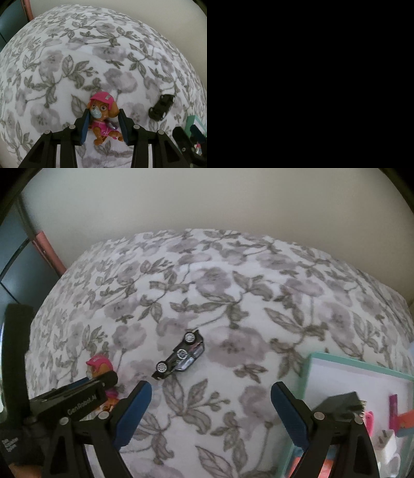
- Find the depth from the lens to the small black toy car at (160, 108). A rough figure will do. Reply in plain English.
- That's 128 millimeters.
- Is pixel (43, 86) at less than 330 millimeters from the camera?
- yes
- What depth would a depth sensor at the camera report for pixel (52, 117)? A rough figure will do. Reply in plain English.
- It's 121 millimeters away.
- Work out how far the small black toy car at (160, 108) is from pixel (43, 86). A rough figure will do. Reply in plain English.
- The distance is about 228 millimeters.
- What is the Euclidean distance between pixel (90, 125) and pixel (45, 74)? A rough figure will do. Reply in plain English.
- The distance is about 137 millimeters.
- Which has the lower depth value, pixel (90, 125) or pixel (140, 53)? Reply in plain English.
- Pixel (90, 125) is closer to the camera.
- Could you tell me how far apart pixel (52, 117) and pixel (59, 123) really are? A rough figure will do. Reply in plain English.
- roughly 17 millimeters
